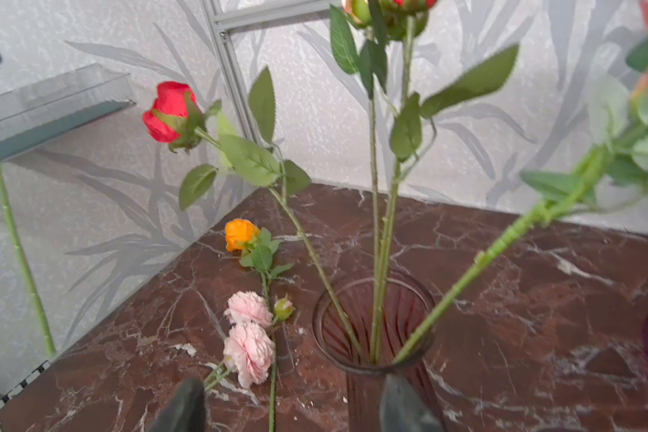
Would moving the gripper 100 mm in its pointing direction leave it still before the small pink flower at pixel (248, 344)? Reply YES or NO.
YES
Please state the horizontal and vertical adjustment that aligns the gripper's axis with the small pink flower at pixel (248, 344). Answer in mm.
left 46 / down 301
